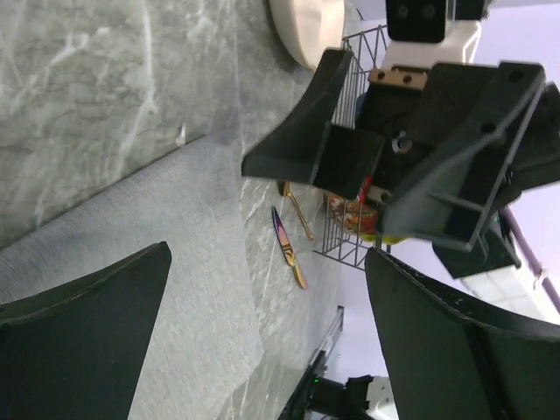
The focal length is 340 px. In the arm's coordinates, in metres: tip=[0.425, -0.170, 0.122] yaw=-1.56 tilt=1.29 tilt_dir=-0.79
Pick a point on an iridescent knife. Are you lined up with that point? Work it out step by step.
Iridescent knife: pixel (289, 253)
Where the gripper would land if it went straight down: (94, 231)
Error right in the picture ≈ 0.305 m
Error up in the picture ≈ -0.088 m
Picture right, in the arm's axes = (cos(yaw), sin(yaw)) = (cos(-1.56), sin(-1.56)) = (0.011, -1.000)
Picture up, in the arm's axes = (-sin(yaw), cos(yaw)) = (1.000, 0.011)
Move = error right × picture right + error up × picture up = 0.305 × (0.011, -1.000) + (-0.088) × (1.000, 0.011) = (-0.085, -0.306) m
Goal = tip + move = (0.425, -0.170) + (-0.085, -0.306) = (0.340, -0.476) m
Distance to move = √((-0.085)² + (-0.306)²) = 0.318 m
Lined up (within 0.02 m)? 0.318 ≥ 0.02, so no
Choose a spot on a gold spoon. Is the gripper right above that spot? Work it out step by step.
Gold spoon: pixel (281, 188)
Where the gripper would land if it went straight down: (94, 231)
Error right in the picture ≈ 0.272 m
Error up in the picture ≈ 0.004 m
Picture right, in the arm's axes = (cos(yaw), sin(yaw)) = (cos(-1.56), sin(-1.56)) = (0.011, -1.000)
Picture up, in the arm's axes = (-sin(yaw), cos(yaw)) = (1.000, 0.011)
Move = error right × picture right + error up × picture up = 0.272 × (0.011, -1.000) + 0.004 × (1.000, 0.011) = (0.007, -0.272) m
Goal = tip + move = (0.425, -0.170) + (0.007, -0.272) = (0.432, -0.442) m
Distance to move = √(0.007² + (-0.272)²) = 0.272 m
Lined up (within 0.02 m)? 0.272 ≥ 0.02, so no
